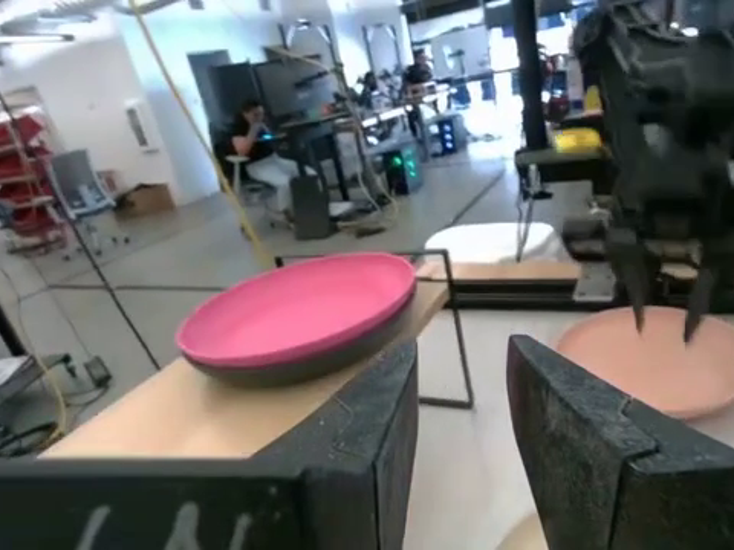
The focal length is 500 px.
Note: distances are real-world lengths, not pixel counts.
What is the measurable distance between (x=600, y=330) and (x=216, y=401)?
0.438 m

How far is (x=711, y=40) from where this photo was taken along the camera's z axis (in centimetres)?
33.9

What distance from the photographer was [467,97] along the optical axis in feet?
15.643

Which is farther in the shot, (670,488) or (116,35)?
(116,35)

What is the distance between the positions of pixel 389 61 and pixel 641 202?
4809 mm

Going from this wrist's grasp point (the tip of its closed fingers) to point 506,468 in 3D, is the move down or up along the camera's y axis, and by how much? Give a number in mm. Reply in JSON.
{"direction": "down", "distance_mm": 156}

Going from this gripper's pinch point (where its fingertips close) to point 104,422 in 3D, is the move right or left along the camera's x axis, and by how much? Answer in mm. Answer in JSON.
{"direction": "left", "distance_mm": 213}

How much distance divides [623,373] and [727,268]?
0.188m

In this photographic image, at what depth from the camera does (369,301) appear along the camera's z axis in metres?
0.443

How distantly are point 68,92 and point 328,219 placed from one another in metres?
3.163

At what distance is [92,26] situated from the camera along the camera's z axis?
5.082m

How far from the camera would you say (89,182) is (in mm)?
5282

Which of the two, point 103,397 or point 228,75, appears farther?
point 228,75

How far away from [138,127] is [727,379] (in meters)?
5.885

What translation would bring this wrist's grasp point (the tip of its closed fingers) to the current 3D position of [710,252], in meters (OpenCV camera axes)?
(0.242, -0.037, 0.246)

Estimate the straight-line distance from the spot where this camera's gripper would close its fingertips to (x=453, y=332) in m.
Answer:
0.592

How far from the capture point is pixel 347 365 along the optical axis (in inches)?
14.61

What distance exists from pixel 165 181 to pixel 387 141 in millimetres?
2515

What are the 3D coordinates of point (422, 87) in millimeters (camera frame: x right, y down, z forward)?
(543, -1803, 4738)

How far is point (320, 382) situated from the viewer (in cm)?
36.2

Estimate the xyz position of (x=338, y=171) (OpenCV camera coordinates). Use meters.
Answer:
(-0.232, -0.883, 4.294)

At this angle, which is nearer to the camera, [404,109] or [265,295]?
[265,295]

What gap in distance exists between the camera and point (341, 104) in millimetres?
4234

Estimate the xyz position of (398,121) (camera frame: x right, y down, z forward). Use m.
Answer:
(0.316, -1.510, 4.869)

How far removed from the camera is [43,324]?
11.847ft

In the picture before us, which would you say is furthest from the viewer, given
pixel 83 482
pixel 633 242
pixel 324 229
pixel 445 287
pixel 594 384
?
pixel 324 229

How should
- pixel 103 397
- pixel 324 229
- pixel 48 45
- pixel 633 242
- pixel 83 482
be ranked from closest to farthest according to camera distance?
1. pixel 83 482
2. pixel 633 242
3. pixel 103 397
4. pixel 324 229
5. pixel 48 45
